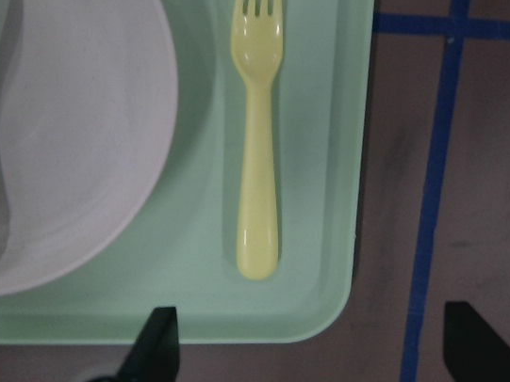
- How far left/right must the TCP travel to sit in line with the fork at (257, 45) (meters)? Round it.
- 0.02 m left
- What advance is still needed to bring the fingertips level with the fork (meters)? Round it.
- About 0.06 m
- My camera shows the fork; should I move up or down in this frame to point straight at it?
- Up
